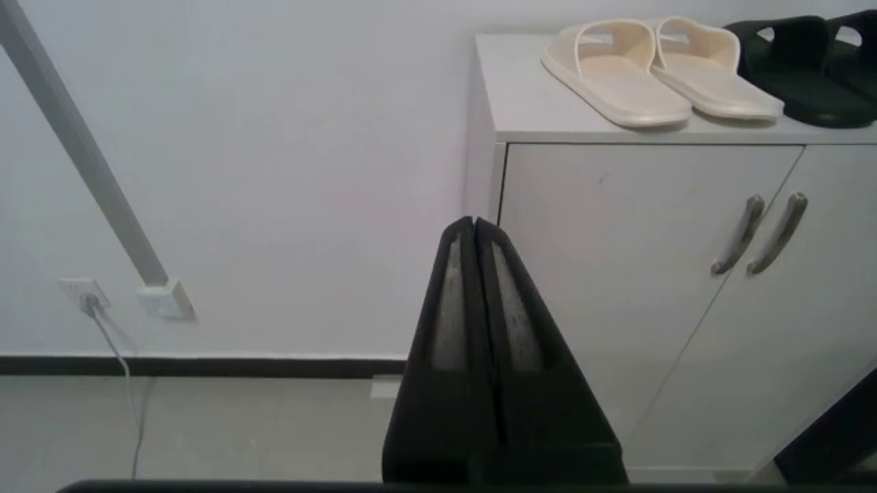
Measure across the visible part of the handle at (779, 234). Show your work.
Real size ≈ 8.4 cm
Edge pixels: (755, 273), (804, 195)
Size in the image = sqrt((804 - 755)^2 + (273 - 195)^2) = 92 px
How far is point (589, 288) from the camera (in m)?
0.429
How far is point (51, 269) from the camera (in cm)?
75.5
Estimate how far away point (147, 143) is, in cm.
60.6
